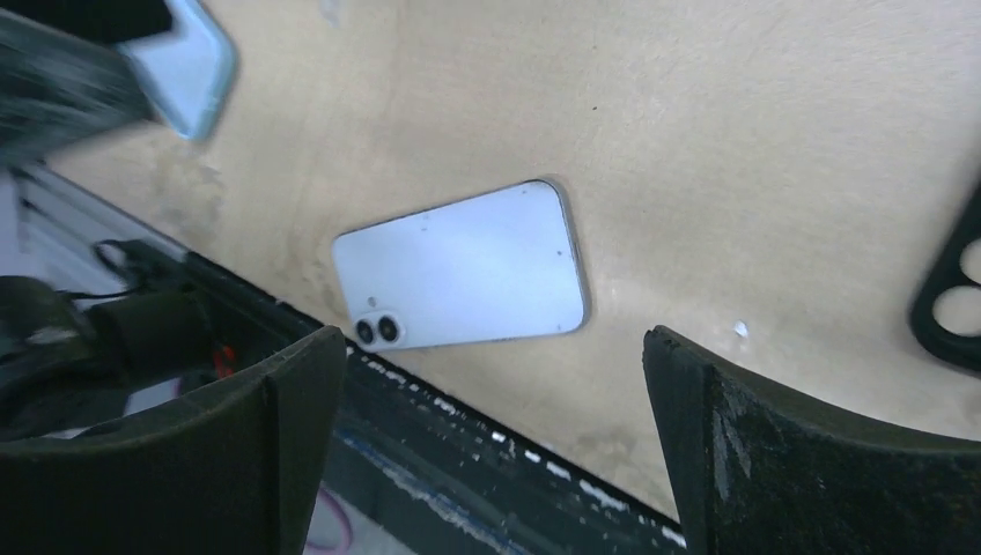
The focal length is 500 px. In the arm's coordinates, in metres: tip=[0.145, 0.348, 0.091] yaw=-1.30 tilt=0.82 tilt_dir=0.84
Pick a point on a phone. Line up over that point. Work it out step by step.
Phone: at (461, 274)
Going straight down, the gripper lands at: (594, 281)
Error right in the picture ≈ -0.067 m
Error up in the picture ≈ -0.002 m
Picture right, in the arm's axes = (cos(yaw), sin(yaw)) = (cos(-1.30), sin(-1.30)) = (0.267, -0.964)
Picture up, in the arm's axes = (-sin(yaw), cos(yaw)) = (0.964, 0.267)
Move = error right × picture right + error up × picture up = -0.067 × (0.267, -0.964) + (-0.002) × (0.964, 0.267) = (-0.020, 0.064) m
Goal = tip + move = (0.145, 0.348) + (-0.020, 0.064) = (0.125, 0.412) m
Length of the move = √((-0.020)² + 0.064²) = 0.067 m
Lined up already (within 0.02 m)? 0.067 ≥ 0.02, so no
